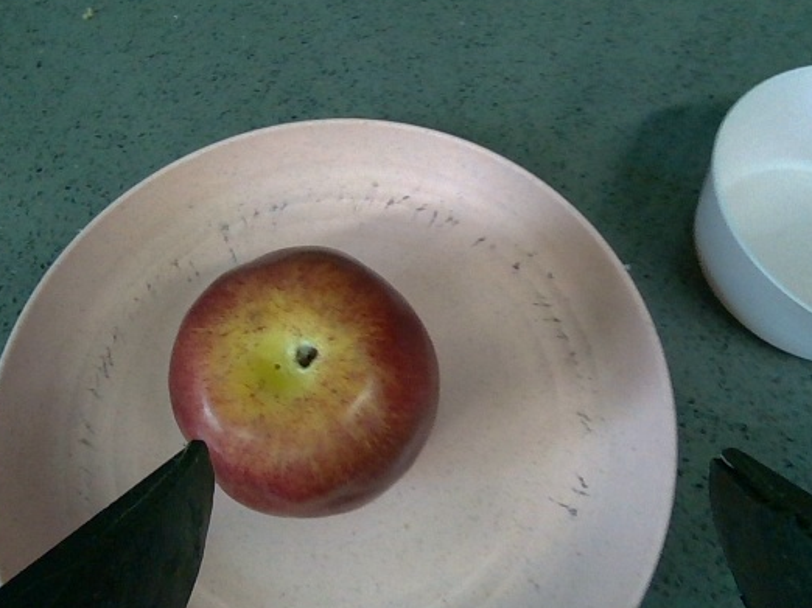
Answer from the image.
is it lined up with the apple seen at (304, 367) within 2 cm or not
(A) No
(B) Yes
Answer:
(A) No
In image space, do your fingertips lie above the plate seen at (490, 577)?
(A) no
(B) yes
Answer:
(B) yes
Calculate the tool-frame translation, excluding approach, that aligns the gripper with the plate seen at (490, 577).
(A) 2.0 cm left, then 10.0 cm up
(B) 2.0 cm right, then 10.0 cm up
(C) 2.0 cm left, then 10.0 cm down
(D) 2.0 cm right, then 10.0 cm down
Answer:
(D) 2.0 cm right, then 10.0 cm down
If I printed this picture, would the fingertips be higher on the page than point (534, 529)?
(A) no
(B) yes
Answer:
(B) yes
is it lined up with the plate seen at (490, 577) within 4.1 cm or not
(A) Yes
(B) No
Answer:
(B) No
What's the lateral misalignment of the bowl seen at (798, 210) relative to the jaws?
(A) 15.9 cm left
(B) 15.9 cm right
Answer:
(B) 15.9 cm right
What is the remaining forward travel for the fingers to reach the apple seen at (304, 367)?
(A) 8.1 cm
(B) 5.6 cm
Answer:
(B) 5.6 cm
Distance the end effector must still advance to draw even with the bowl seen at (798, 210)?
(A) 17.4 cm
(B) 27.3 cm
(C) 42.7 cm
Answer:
(A) 17.4 cm
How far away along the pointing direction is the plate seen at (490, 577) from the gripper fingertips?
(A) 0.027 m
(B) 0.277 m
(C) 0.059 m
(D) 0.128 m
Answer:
(C) 0.059 m
